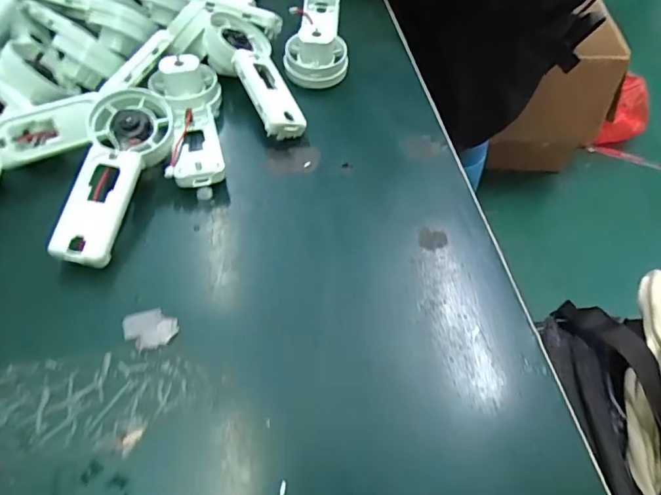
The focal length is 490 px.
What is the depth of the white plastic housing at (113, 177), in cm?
23.9
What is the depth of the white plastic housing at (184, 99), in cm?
26.7
